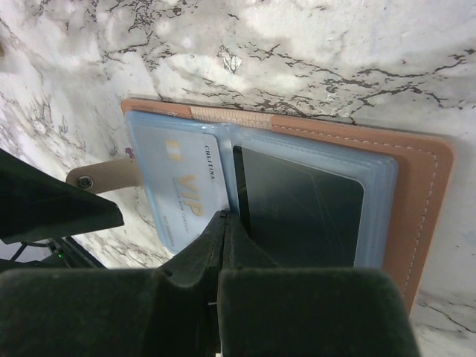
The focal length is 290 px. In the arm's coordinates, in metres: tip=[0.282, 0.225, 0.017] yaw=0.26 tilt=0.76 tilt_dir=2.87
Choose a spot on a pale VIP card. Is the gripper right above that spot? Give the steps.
Pale VIP card: pixel (190, 193)
Going straight down, the gripper lands at: (236, 213)
Gap right in the image ≈ -0.022 m
Gap up in the image ≈ 0.009 m
Image right, in the arm's axes = (cos(yaw), sin(yaw)) = (cos(0.26), sin(0.26)) = (0.966, 0.257)
Image up, in the arm's axes = (-sin(yaw), cos(yaw)) = (-0.257, 0.966)
Move = gap right × image right + gap up × image up = -0.022 × (0.966, 0.257) + 0.009 × (-0.257, 0.966) = (-0.024, 0.003) m
Goal = tip + move = (0.282, 0.225) + (-0.024, 0.003) = (0.258, 0.228) m
Length of the move = √((-0.024)² + 0.003²) = 0.024 m
Lined up (within 0.02 m)? 0.024 ≥ 0.02, so no
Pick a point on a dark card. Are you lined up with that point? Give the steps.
Dark card: pixel (297, 208)
Going straight down, the gripper lands at: (236, 213)
Gap right in the image ≈ 0.042 m
Gap up in the image ≈ 0.028 m
Image right, in the arm's axes = (cos(yaw), sin(yaw)) = (cos(0.26), sin(0.26)) = (0.966, 0.257)
Image up, in the arm's axes = (-sin(yaw), cos(yaw)) = (-0.257, 0.966)
Move = gap right × image right + gap up × image up = 0.042 × (0.966, 0.257) + 0.028 × (-0.257, 0.966) = (0.033, 0.038) m
Goal = tip + move = (0.282, 0.225) + (0.033, 0.038) = (0.315, 0.263) m
Length of the move = √(0.033² + 0.038²) = 0.050 m
Lined up (within 0.02 m)? 0.050 ≥ 0.02, so no
